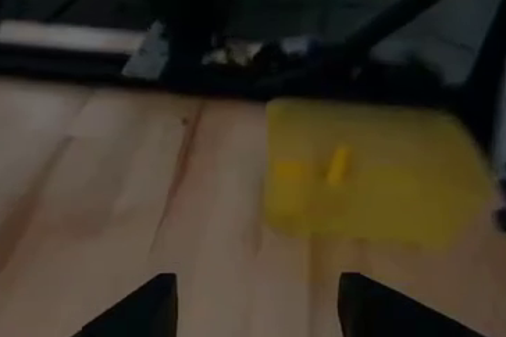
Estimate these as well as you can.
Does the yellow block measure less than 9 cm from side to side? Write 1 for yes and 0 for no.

0

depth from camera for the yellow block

approx. 45.9 cm

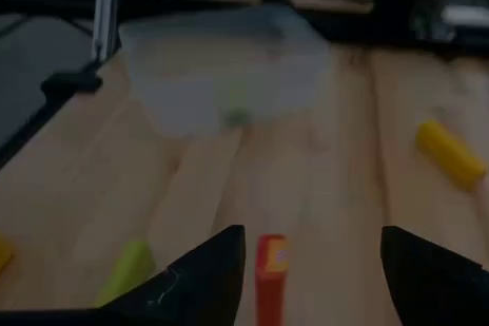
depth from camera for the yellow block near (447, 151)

approx. 30.7 cm

